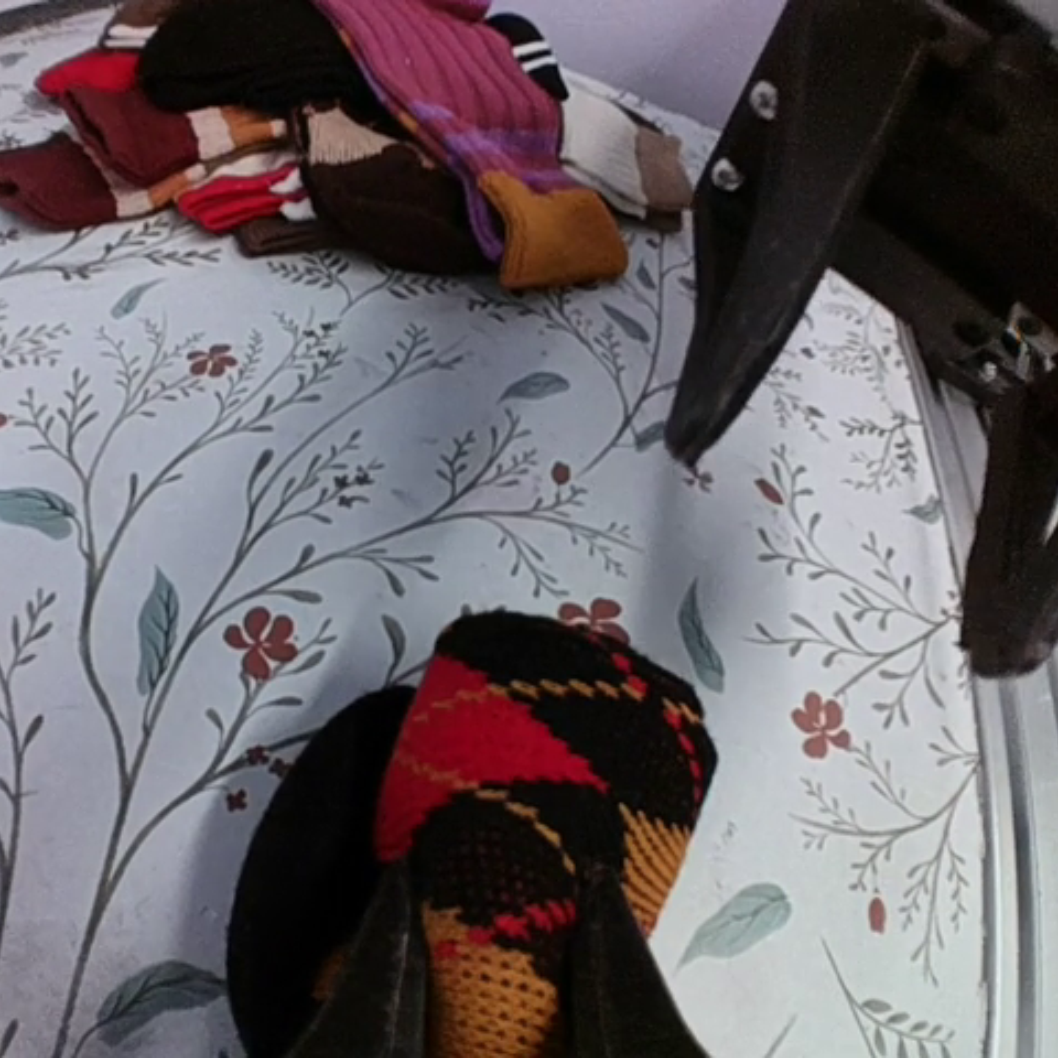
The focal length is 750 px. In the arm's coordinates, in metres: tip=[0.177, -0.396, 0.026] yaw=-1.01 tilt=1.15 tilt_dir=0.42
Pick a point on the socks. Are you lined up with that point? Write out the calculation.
Socks: at (549, 763)
Going straight down, the gripper lands at: (500, 899)
Error right in the image: about 0.003 m
Error up in the image: about 0.016 m
Image right, in the arm's axes = (cos(yaw), sin(yaw)) = (cos(-1.01), sin(-1.01)) = (0.532, -0.847)
Image up, in the arm's axes = (-sin(yaw), cos(yaw)) = (0.847, 0.532)
Move = error right * image right + error up * image up = 0.003 * (0.532, -0.847) + 0.016 * (0.847, 0.532) = (0.015, 0.006) m
Target = tip + move = (0.177, -0.396) + (0.015, 0.006) = (0.192, -0.390) m
Distance to move = sqrt(0.015^2 + 0.006^2) = 0.016 m
Lined up (within 0.02 m)? 0.016 < 0.02, so yes
